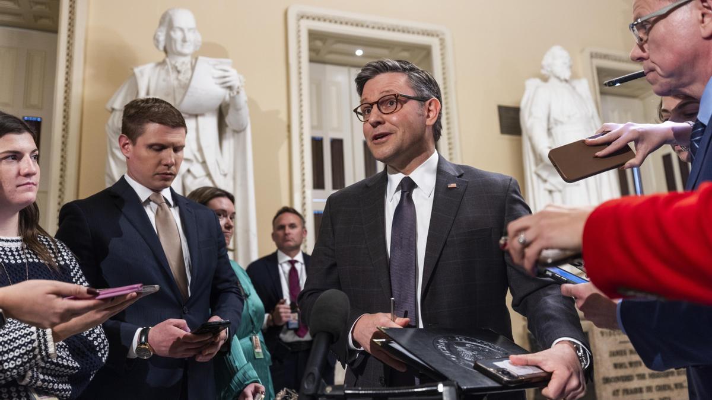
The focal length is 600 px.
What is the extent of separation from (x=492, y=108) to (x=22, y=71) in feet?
17.5

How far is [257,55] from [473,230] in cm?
499

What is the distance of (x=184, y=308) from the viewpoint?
244 centimetres

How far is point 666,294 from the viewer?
936 mm

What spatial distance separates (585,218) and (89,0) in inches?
240

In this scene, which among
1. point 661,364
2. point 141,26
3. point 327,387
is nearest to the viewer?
point 327,387

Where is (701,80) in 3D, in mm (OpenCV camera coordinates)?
(833, -288, 1448)

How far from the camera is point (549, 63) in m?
7.20

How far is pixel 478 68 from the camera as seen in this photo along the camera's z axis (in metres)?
7.50

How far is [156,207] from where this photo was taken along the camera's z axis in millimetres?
2594

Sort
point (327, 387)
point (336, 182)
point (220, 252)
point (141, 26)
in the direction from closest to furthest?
point (327, 387) → point (220, 252) → point (141, 26) → point (336, 182)

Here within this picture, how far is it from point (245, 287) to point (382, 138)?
67.6 inches

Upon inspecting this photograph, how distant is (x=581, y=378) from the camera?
1.47 meters

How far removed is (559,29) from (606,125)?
6897 mm

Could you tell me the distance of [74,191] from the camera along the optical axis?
547cm

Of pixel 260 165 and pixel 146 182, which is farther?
pixel 260 165

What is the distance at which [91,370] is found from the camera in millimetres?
1992

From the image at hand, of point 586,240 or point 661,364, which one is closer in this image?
point 586,240

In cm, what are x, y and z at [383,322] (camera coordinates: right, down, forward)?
(8, 35, 170)

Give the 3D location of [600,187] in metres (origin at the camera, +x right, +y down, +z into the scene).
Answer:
(2.82, -0.14, 6.92)

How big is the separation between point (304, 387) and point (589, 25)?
27.3ft

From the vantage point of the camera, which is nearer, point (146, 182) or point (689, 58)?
point (689, 58)

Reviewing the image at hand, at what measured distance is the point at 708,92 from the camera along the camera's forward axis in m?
1.39
